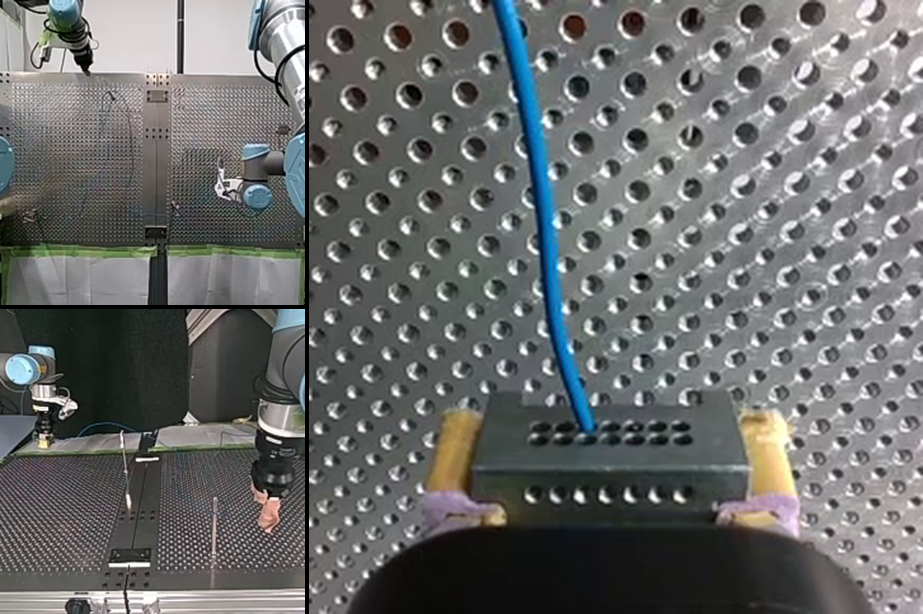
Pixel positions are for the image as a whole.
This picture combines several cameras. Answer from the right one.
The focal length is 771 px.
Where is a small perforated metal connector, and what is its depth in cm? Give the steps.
Location: (606, 458)
Opposite edges: (472, 457), (747, 460)
Size in pixels = √((747 - 472)² + (460 - 457)²) = 275 px
Real size ≈ 4.1 cm
Distance = focal length × real size / size in pixels = 771 × 4.1 / 275 = 11.5 cm
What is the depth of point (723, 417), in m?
0.12
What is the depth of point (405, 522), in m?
0.39
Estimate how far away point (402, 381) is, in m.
0.34
